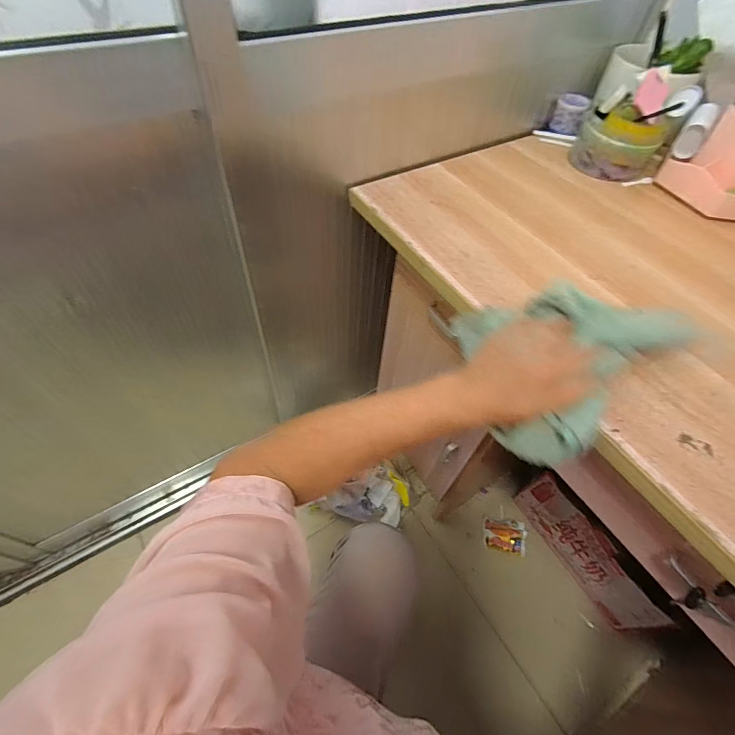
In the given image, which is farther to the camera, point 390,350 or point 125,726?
point 390,350

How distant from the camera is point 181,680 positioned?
169 mm

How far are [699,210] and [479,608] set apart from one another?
0.861m

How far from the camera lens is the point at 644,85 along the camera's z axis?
56.6cm

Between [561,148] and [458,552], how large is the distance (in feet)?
2.905

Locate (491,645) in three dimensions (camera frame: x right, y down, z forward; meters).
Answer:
(0.266, 0.600, 0.849)

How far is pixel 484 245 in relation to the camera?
0.510 m

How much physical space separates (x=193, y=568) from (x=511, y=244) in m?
0.492

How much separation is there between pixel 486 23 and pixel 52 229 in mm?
615

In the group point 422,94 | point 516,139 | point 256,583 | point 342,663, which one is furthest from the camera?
point 516,139

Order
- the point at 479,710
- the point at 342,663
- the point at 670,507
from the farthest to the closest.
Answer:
the point at 479,710, the point at 342,663, the point at 670,507

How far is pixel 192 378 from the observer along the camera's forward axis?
0.770 metres

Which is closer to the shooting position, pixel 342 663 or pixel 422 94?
pixel 342 663

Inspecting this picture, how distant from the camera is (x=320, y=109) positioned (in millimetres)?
484

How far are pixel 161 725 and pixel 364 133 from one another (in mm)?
607

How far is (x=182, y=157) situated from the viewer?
46.5cm

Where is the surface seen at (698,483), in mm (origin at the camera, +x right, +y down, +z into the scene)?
(281, 98, 337)

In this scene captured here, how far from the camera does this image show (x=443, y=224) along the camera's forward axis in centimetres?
53.0

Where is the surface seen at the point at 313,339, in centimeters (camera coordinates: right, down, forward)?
(-11.2, -5.7, 80.4)

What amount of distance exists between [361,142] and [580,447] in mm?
474

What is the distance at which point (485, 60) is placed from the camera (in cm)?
55.8

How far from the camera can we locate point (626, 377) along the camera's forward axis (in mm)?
395
